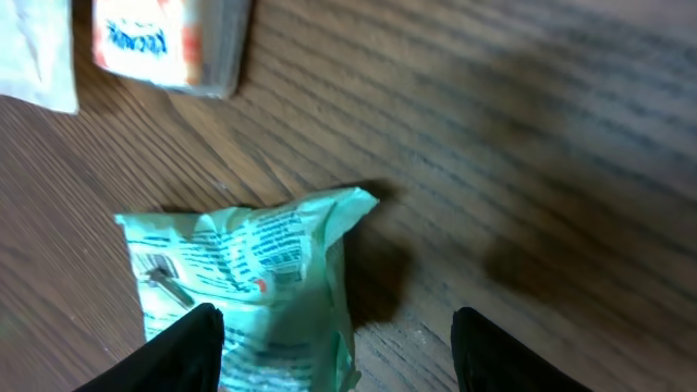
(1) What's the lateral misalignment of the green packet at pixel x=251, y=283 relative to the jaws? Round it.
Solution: 3 centimetres left
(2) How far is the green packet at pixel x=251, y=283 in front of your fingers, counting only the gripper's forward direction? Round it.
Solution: about 2 centimetres
